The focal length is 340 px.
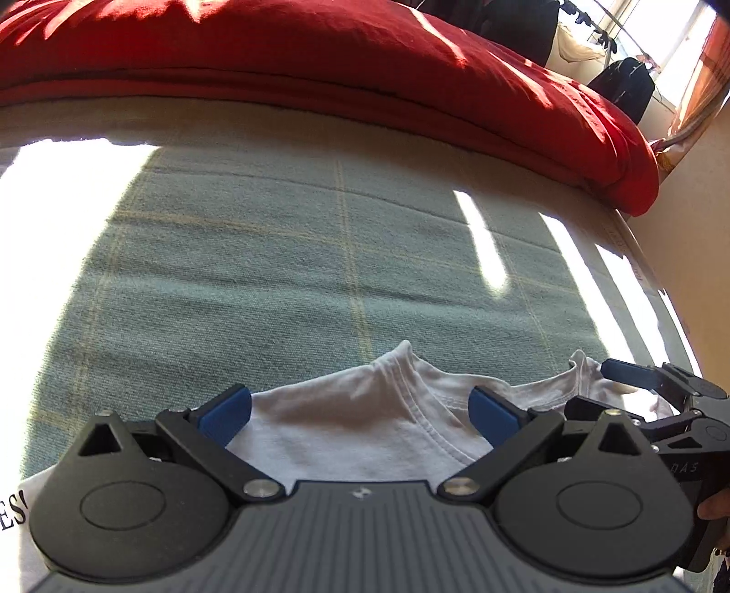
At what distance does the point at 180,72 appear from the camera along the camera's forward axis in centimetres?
27.5

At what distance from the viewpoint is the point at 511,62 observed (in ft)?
1.68

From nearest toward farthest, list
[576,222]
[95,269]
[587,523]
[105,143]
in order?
[587,523] → [95,269] → [105,143] → [576,222]

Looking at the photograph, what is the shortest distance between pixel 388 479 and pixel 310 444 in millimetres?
41

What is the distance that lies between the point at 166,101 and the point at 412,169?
0.28 metres

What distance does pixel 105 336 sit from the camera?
142 mm

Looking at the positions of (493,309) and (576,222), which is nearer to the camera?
(493,309)

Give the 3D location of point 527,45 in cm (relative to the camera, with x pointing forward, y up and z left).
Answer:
(123.5, 139.1, -87.6)

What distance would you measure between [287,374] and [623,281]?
506 mm

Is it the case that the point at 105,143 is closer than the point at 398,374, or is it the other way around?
the point at 398,374

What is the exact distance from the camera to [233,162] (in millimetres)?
251

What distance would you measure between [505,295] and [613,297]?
0.23m

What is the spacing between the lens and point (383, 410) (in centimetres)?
16.6

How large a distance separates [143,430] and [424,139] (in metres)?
0.42

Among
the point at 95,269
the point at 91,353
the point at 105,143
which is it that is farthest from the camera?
the point at 105,143

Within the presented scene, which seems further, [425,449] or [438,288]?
[438,288]

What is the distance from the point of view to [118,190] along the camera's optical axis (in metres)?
0.20

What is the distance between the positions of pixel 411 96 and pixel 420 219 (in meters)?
0.21

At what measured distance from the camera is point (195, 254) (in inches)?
7.60

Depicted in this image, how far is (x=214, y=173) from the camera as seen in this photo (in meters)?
0.24

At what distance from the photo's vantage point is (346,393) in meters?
0.16

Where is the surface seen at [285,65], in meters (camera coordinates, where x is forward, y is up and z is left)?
(0.307, 0.275, 0.086)

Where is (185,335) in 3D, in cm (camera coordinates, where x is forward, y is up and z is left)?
(16.1, -1.5, 9.3)
